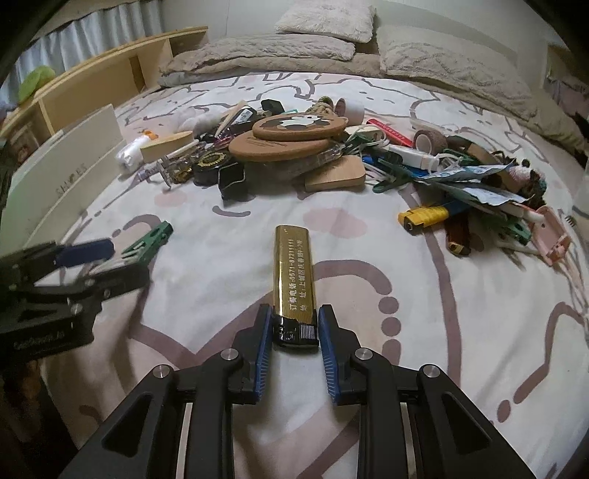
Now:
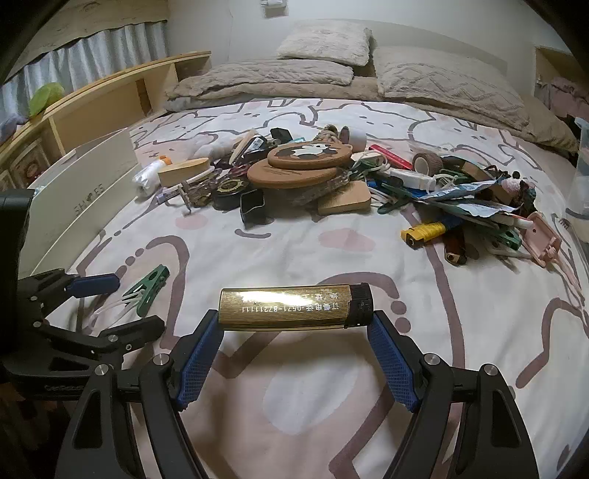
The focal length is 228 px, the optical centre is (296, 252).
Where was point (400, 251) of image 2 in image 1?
[396, 237]
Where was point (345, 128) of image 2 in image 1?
[341, 100]
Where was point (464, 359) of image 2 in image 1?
[460, 369]
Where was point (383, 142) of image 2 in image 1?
[382, 118]
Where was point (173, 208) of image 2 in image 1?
[154, 185]
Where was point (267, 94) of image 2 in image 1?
[264, 68]
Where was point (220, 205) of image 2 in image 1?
[200, 180]
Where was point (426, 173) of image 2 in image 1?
[428, 151]
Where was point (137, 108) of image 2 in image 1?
[131, 85]
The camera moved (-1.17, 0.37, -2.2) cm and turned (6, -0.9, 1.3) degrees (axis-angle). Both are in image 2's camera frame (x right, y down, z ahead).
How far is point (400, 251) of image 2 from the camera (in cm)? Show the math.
Same point in image 1: (396, 237)
Lens distortion: too large to triangulate
Estimated depth ~ 17.5 cm
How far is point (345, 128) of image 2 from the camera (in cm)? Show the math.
Same point in image 1: (341, 100)
Lens distortion: too large to triangulate
Estimated depth ~ 30.0 cm
